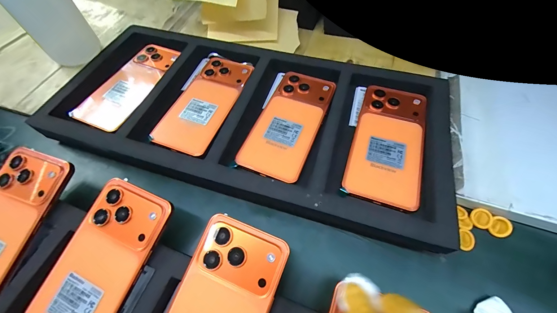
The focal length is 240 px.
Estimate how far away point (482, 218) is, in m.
0.25
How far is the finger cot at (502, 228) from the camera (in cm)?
24.7
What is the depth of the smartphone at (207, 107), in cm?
31.8
